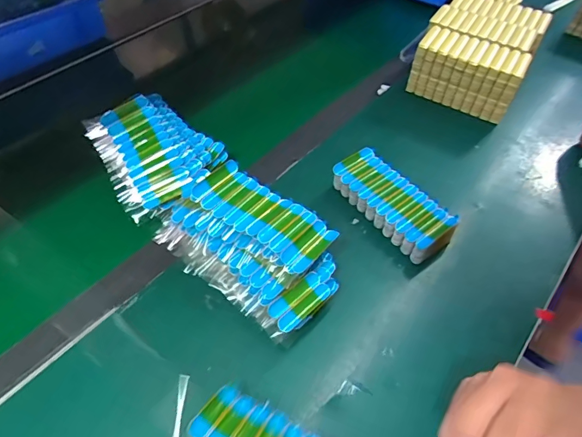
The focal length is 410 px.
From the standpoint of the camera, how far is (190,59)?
110.8cm

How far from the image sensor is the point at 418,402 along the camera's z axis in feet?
1.25

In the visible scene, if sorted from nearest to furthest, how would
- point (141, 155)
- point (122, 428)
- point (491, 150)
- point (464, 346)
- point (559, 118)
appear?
point (122, 428) < point (464, 346) < point (141, 155) < point (491, 150) < point (559, 118)

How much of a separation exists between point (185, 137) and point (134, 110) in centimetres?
7.6

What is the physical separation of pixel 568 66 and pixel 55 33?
0.92m

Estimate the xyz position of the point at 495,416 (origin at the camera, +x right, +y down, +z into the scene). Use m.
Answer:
(0.122, 0.118, 0.242)

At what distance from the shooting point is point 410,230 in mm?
468

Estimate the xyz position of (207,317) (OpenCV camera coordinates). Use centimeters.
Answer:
(-8.8, 10.4, 44.1)

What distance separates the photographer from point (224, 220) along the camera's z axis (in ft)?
1.38

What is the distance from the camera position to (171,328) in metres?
0.43

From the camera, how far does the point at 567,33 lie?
81.6 cm

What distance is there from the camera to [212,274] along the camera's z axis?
1.383 ft

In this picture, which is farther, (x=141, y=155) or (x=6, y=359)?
(x=141, y=155)

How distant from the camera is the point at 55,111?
881mm

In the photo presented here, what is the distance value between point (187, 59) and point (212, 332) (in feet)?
2.91

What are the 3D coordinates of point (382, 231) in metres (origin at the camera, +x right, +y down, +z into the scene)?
(0.112, 0.016, 0.503)

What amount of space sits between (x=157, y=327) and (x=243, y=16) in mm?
982

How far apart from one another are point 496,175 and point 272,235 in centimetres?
36.7

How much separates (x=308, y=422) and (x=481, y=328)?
211mm

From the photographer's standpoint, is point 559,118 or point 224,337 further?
point 559,118

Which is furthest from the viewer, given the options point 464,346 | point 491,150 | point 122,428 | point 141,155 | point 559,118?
point 559,118

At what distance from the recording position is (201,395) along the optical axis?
0.39 meters

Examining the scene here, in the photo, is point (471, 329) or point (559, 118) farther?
point (559, 118)
